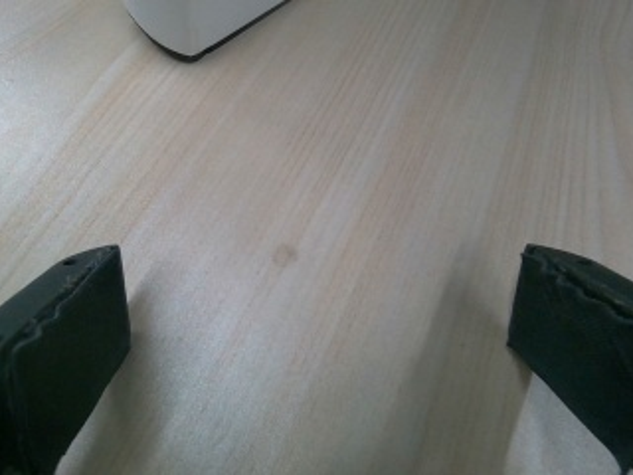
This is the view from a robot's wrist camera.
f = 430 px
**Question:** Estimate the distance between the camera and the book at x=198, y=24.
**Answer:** 5 inches

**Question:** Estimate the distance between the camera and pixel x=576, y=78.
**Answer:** 6 inches

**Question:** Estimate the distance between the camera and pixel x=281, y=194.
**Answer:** 5 inches

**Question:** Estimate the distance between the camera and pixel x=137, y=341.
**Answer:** 4 inches

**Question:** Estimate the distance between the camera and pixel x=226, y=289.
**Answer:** 4 inches

